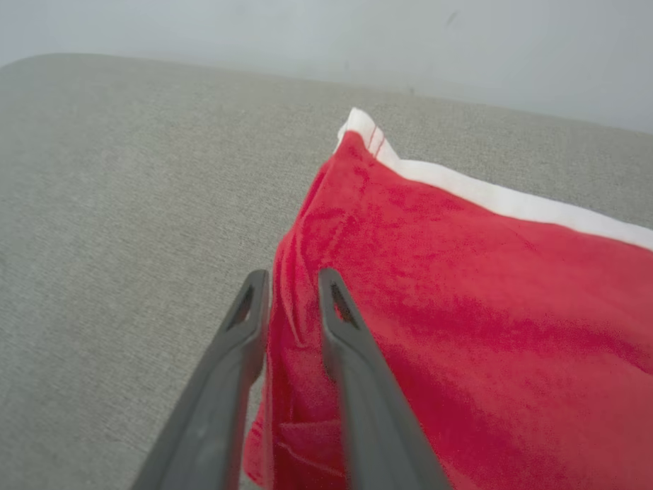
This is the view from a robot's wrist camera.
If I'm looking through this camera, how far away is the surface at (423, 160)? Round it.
It's 24cm away.
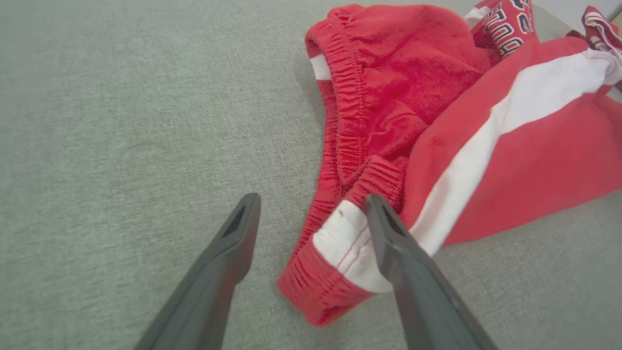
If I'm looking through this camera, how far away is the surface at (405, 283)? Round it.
It's 7cm away.
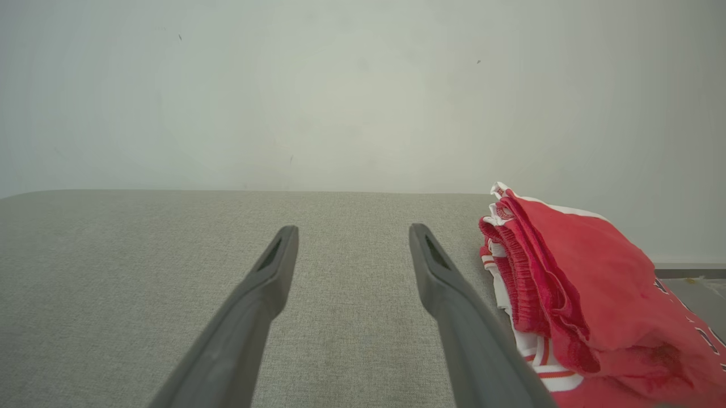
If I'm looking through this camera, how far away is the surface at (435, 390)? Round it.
It's 20cm away.
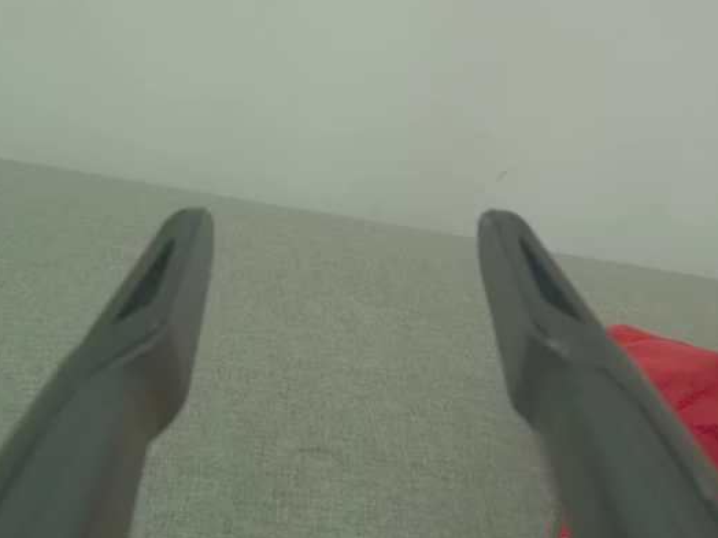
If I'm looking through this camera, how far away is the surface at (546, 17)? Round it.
It's 63cm away.
